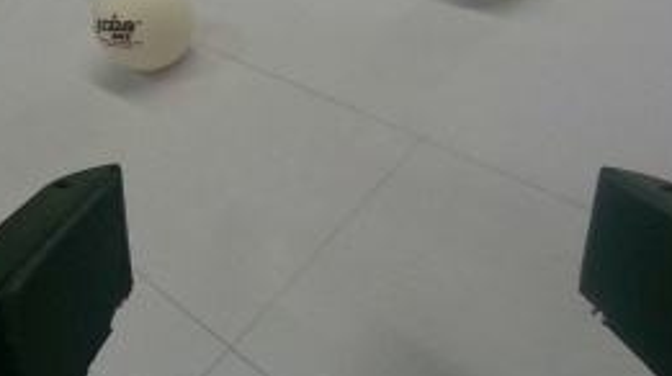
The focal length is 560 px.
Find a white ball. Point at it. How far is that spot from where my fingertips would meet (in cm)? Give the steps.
Where the fingertips would meet: pixel (347, 199), depth ≈ 11.2 cm
White ball: pixel (142, 14), depth ≈ 20.8 cm
Forward = object depth − fingertip depth = 20.8 − 11.2 = 9.6 cm
Right of the fingertips ≈ -6.8 cm
Down from the fingertips ≈ -6.3 cm
Distance = √(forward² + right² + down²) = √(9.6² + (-6.8)² + (-6.3)²) = 13.3 cm
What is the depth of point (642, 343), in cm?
8.5
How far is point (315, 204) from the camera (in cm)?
17.5
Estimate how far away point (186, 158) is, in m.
0.197
